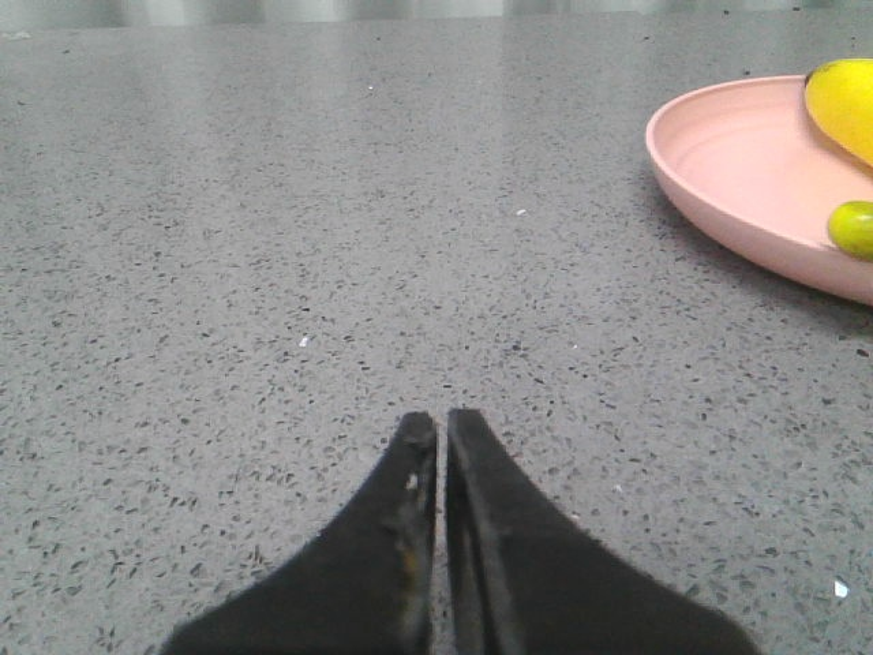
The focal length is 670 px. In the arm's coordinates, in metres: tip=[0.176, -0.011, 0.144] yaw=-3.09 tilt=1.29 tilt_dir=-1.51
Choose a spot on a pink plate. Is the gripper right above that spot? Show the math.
Pink plate: pixel (744, 169)
Where the gripper would land: (432, 622)
Gap right in the picture ≈ 0.143 m
Gap up in the picture ≈ 0.216 m
Picture right, in the arm's axes = (cos(yaw), sin(yaw)) = (cos(-3.09), sin(-3.09)) = (-0.999, -0.052)
Picture up, in the arm's axes = (-sin(yaw), cos(yaw)) = (0.052, -0.999)
Move = gap right × picture right + gap up × picture up = 0.143 × (-0.999, -0.052) + 0.216 × (0.052, -0.999) = (-0.132, -0.223) m
Target = tip + move = (0.176, -0.011) + (-0.132, -0.223) = (0.044, -0.234) m
Distance to move = √((-0.132)² + (-0.223)²) = 0.259 m
Lined up (within 0.02 m)? 0.259 ≥ 0.02, so no
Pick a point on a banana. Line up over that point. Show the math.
Banana: pixel (845, 103)
Where the gripper would land: (432, 622)
Gap right in the picture ≈ 0.182 m
Gap up in the picture ≈ 0.222 m
Picture right, in the arm's axes = (cos(yaw), sin(yaw)) = (cos(-3.09), sin(-3.09)) = (-0.999, -0.052)
Picture up, in the arm's axes = (-sin(yaw), cos(yaw)) = (0.052, -0.999)
Move = gap right × picture right + gap up × picture up = 0.182 × (-0.999, -0.052) + 0.222 × (0.052, -0.999) = (-0.170, -0.231) m
Target = tip + move = (0.176, -0.011) + (-0.170, -0.231) = (0.006, -0.242) m
Distance to move = √((-0.170)² + (-0.231)²) = 0.287 m
Already lined up (within 0.02 m)? 0.287 ≥ 0.02, so no
